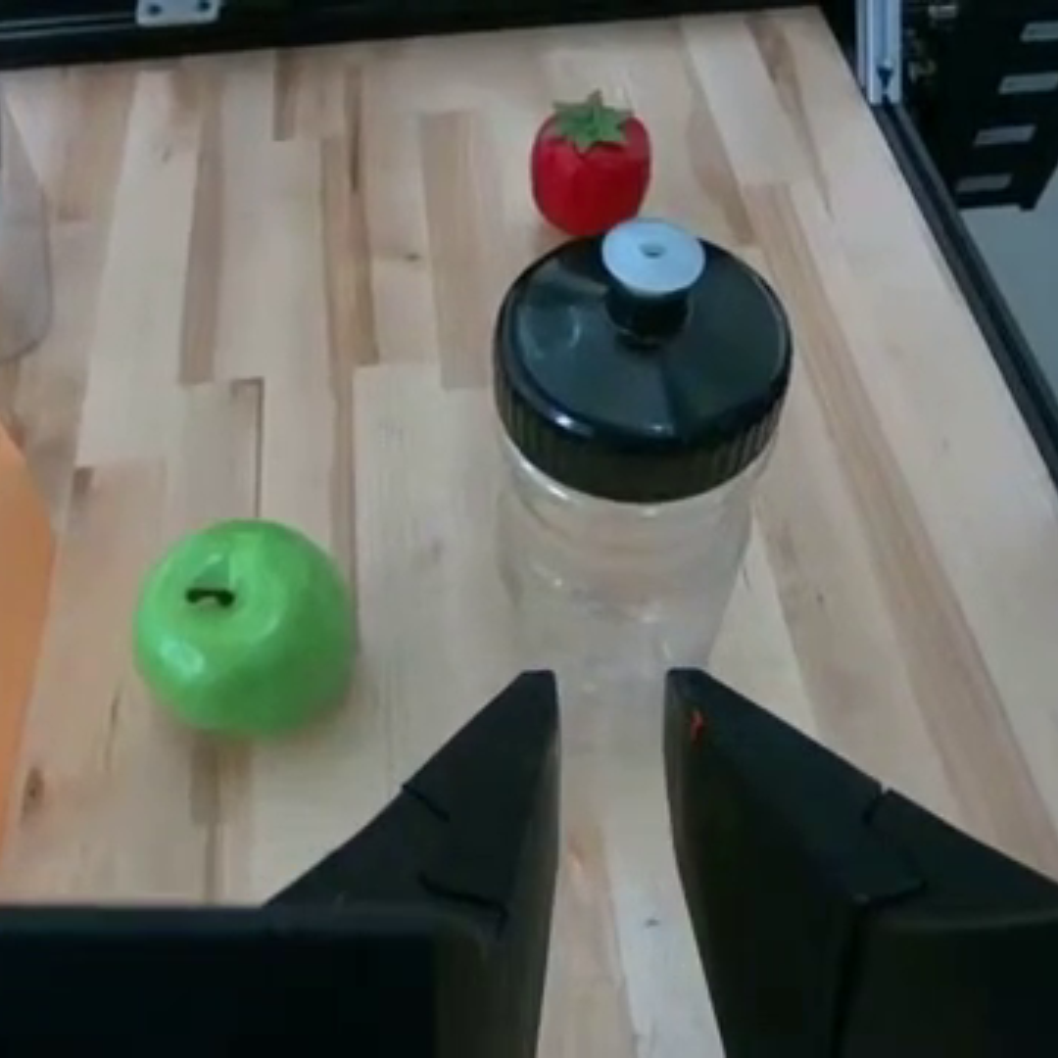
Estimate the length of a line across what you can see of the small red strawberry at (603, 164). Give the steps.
Real span ≈ 6.1 cm
Edges: (530, 164), (650, 164)
Span in pixels = 650 - 530 = 120 px
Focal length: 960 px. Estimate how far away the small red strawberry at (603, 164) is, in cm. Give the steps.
Depth = focal length × real span / span in pixels = 960 × 6.1 / 120 = 48.8 cm
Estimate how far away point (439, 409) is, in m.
0.460
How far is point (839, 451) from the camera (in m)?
0.444
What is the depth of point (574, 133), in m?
0.476
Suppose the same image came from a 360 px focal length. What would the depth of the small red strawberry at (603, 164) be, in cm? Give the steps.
Depth = focal length × real span / span in pixels = 360 × 6.1 / 120 = 18.3 cm
